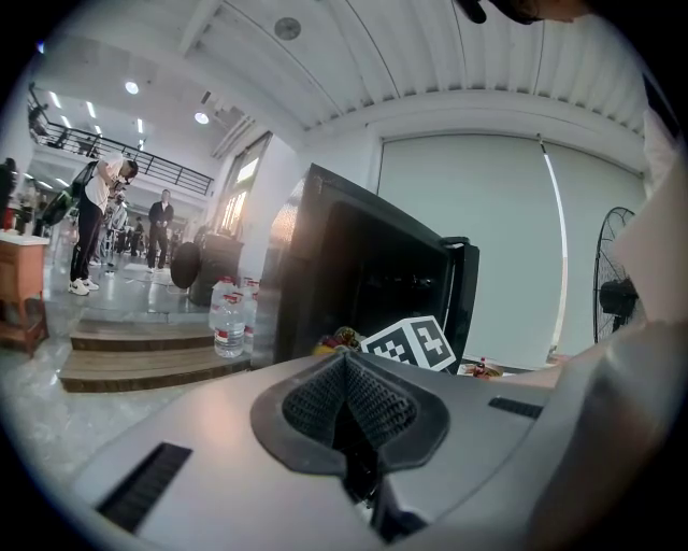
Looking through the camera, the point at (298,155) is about 2.15 m away.
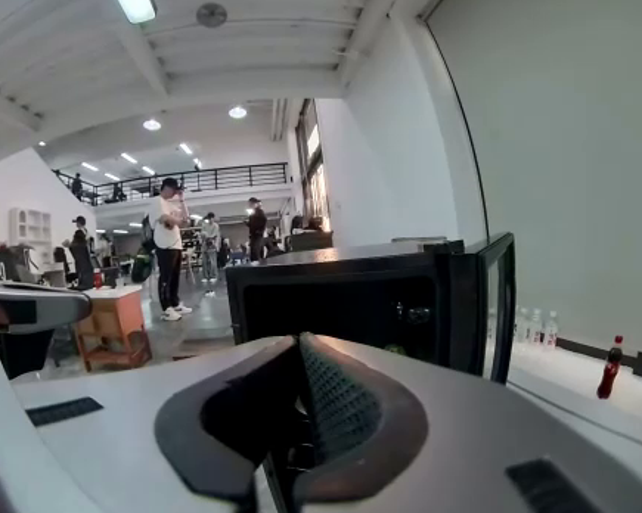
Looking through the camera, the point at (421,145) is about 1.37 m away.
